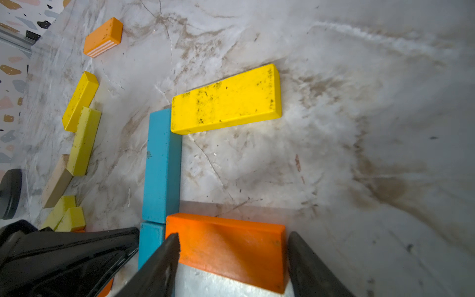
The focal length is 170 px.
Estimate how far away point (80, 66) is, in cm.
30.5
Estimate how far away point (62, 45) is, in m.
0.38
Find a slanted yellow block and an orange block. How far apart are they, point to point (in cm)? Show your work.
Slanted yellow block: at (88, 125), depth ≈ 22.9 cm
Orange block: at (104, 37), depth ≈ 23.2 cm
Gap across the image ≈ 11.7 cm
Depth gap = 23.2 - 22.9 = 0.3 cm
Straight-line distance = √(gap across the image² + depth gap²) = √(11.7² + 0.3²) = 11.7 cm
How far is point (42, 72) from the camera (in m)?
0.43
